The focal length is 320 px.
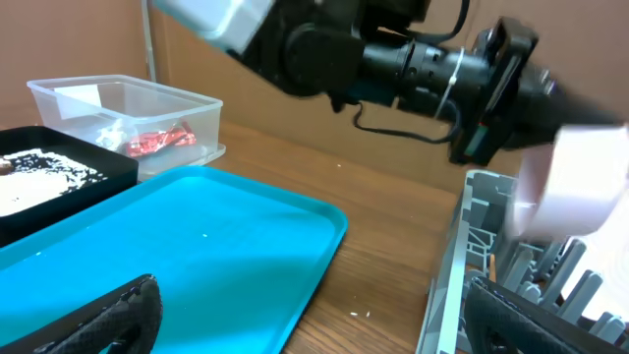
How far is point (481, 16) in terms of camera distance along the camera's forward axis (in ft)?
1.591

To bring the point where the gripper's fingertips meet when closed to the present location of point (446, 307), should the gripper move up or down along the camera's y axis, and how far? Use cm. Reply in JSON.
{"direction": "down", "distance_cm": 4.4}

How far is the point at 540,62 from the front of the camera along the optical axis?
18.46 inches

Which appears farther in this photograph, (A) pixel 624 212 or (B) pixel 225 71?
(B) pixel 225 71

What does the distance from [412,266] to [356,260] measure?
0.229 ft

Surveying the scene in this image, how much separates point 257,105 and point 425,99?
0.592m

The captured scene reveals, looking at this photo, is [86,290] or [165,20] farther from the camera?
[165,20]

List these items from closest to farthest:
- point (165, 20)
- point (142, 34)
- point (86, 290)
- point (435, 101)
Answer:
point (435, 101), point (86, 290), point (165, 20), point (142, 34)

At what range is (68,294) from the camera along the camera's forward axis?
0.297 m

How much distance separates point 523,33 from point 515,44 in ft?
0.042

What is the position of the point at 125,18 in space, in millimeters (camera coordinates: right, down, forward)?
(-527, -445, 894)

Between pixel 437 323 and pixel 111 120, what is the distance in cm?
50.0

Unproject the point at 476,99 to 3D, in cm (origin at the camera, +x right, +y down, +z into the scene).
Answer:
(11.6, -5.4, 22.5)

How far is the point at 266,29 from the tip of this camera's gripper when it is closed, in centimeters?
15.6

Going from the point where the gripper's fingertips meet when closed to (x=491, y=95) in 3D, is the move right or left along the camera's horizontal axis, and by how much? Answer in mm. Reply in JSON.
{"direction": "right", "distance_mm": 122}

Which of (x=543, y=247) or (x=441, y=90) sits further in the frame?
(x=543, y=247)

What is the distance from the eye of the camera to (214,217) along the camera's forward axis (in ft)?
1.427

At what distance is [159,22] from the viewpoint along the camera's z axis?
2.913 feet

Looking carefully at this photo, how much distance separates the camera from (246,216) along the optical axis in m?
0.443

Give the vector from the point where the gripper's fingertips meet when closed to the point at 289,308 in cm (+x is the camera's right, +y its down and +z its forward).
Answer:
(-2.2, 9.6, 21.8)

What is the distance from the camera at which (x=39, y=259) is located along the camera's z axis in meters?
0.334

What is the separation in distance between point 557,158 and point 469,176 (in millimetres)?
215

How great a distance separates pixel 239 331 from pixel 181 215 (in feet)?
0.662

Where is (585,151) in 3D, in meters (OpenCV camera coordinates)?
(0.175, -0.015, 0.202)

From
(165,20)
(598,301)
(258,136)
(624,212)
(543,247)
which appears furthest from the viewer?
(165,20)

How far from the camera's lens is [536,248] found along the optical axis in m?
0.400

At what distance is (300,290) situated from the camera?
13.20 inches
